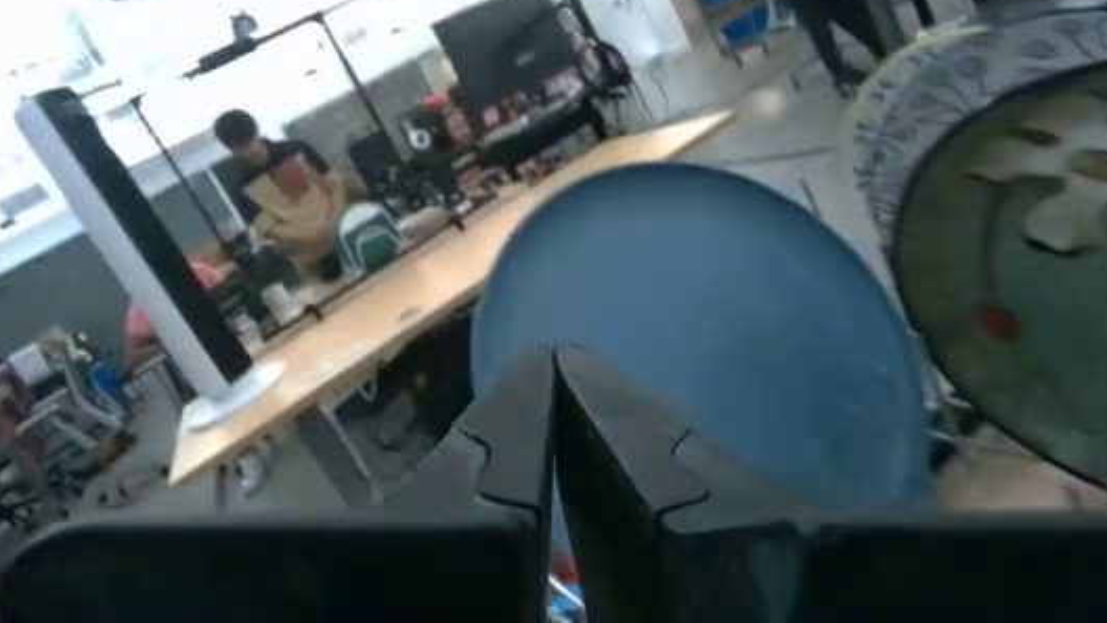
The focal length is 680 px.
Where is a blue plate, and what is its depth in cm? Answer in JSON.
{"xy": [667, 267], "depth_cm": 41.6}
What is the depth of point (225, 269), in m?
2.786
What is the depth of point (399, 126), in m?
3.527
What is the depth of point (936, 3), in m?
3.543
